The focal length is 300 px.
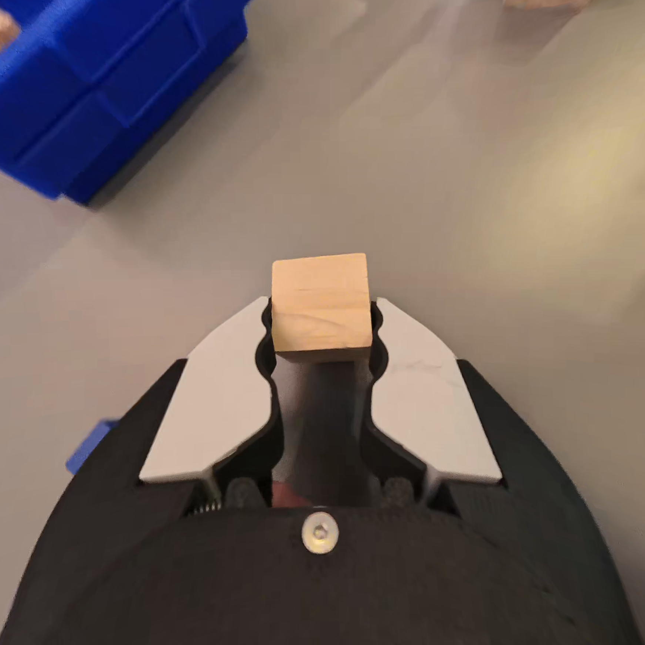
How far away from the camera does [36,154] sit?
0.539 ft

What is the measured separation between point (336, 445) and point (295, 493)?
0.098ft

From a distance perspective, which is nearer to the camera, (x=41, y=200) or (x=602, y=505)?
(x=602, y=505)

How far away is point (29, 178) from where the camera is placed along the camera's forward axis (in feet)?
0.549

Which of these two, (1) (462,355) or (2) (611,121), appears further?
(2) (611,121)

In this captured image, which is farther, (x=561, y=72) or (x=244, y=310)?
(x=561, y=72)

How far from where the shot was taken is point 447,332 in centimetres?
15.4

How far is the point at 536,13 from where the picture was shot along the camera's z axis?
0.667ft

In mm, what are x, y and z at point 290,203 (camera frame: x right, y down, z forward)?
(-21, -76, 190)

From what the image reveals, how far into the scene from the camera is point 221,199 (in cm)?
19.9

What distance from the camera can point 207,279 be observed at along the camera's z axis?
18.4 cm

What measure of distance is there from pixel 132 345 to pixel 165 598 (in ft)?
0.546

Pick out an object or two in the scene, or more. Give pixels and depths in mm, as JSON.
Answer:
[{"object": "blue plastic bin", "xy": [94, 67], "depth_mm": 164}, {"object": "small wooden cube", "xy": [321, 305], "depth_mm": 117}, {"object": "grey table", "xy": [467, 201], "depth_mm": 173}]

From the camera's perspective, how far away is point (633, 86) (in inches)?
6.98

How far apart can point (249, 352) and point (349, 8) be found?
0.948ft

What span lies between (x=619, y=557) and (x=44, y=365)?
306 millimetres

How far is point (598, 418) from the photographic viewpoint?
134 millimetres

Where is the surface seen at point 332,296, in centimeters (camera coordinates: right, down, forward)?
(0.4, -1.0, 11.7)
